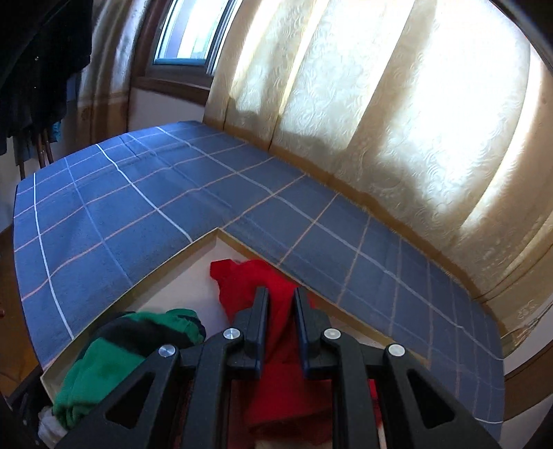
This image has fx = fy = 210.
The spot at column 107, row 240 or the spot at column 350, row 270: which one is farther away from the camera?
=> the spot at column 350, row 270
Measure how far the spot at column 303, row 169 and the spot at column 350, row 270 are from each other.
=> 287 millimeters
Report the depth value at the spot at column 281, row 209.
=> 348 millimeters
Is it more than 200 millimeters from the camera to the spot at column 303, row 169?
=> yes
